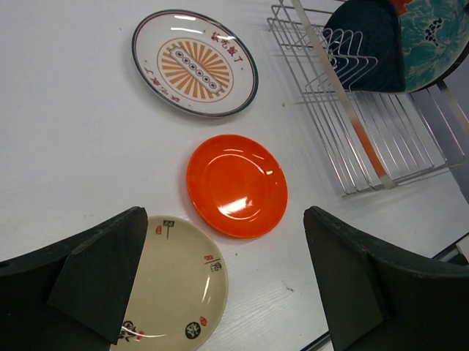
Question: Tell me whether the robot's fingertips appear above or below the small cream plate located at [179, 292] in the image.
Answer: In the image, the robot's fingertips are above the small cream plate located at [179, 292].

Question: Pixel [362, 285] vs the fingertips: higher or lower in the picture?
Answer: Pixel [362, 285] is lower in the picture.

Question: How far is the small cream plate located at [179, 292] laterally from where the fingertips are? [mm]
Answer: Something like 58 millimeters left.

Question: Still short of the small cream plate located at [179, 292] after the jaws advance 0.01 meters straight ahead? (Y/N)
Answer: Y.

